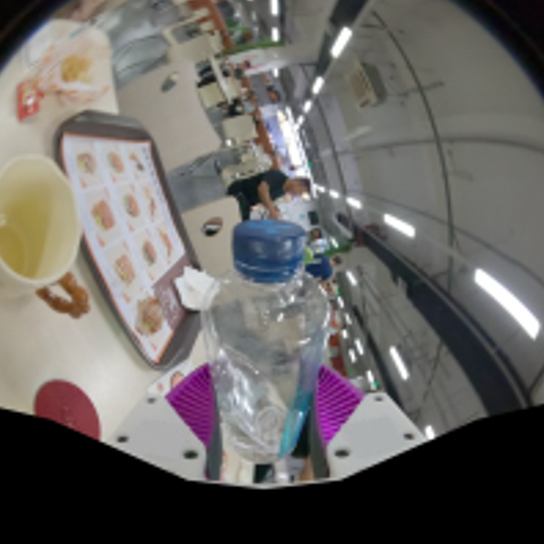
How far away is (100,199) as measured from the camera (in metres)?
0.262

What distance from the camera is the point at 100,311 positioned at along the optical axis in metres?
0.239

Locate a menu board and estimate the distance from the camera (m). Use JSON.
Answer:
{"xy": [130, 218], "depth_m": 0.330}

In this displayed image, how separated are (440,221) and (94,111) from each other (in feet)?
13.615

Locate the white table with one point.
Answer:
[12,336]

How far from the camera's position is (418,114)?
2.438 meters

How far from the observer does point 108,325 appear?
0.247 m

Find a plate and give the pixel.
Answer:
(72,70)

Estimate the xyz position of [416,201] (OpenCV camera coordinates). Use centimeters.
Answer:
(258.9, -124.4, 359.2)

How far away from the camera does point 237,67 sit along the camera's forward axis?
11.205ft

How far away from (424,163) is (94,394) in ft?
13.836

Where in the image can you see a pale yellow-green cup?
(31, 218)

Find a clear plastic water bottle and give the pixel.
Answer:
(265,336)

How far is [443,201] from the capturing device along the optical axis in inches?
111.28

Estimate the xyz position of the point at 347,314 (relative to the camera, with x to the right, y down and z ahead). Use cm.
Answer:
(260.8, 146.5, 791.6)

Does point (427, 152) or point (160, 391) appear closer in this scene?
point (160, 391)

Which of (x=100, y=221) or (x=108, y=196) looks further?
(x=108, y=196)

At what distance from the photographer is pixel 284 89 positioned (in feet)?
19.639

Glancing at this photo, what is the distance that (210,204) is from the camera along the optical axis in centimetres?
59.9

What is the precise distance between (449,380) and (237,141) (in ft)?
18.884

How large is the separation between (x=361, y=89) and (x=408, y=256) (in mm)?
3544

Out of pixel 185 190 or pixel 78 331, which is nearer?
pixel 78 331
